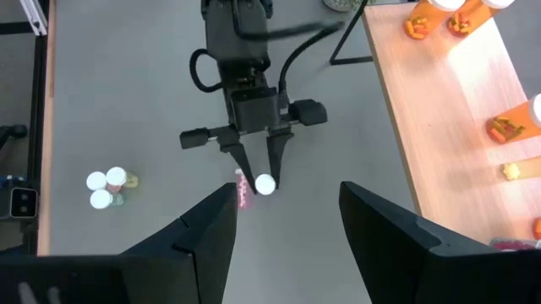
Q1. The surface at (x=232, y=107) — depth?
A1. 323 mm

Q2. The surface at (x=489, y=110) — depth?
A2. 364 mm

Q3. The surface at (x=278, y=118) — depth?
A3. 300 mm

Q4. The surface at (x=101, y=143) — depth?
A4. 461 mm

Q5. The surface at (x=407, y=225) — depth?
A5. 70 mm

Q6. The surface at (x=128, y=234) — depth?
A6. 427 mm

